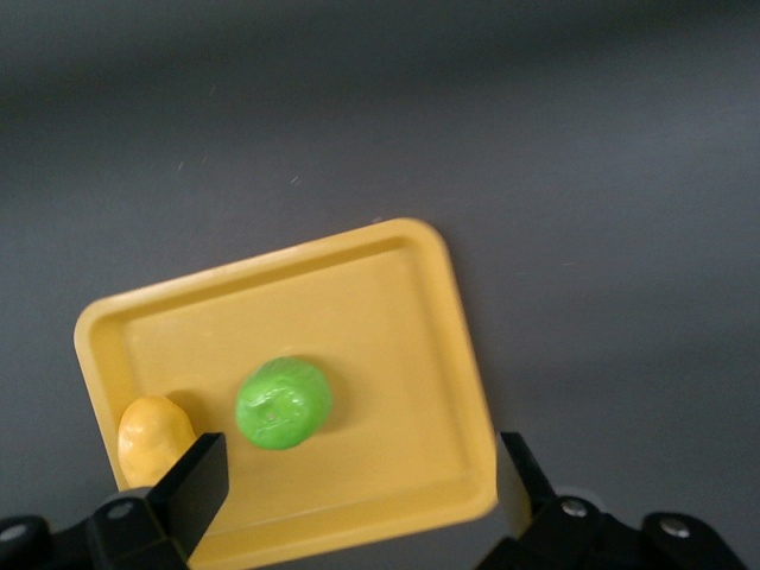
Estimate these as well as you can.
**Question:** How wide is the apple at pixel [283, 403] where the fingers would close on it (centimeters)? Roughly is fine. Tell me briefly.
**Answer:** That'd be about 8 cm.

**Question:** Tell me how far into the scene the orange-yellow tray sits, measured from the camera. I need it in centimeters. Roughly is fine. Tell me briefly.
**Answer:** The camera is 41 cm from the orange-yellow tray.

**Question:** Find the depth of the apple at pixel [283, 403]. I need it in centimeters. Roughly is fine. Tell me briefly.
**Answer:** It's 35 cm away.

